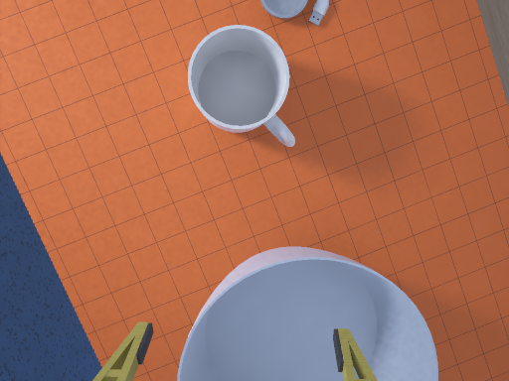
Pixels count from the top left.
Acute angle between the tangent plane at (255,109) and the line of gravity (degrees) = 90
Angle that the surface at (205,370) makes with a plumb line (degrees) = 12
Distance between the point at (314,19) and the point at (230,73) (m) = 0.109
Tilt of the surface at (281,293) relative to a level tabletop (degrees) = 0
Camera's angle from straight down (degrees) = 7
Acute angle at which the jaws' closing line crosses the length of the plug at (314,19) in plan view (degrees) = 65
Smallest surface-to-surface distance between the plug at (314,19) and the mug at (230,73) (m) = 0.063
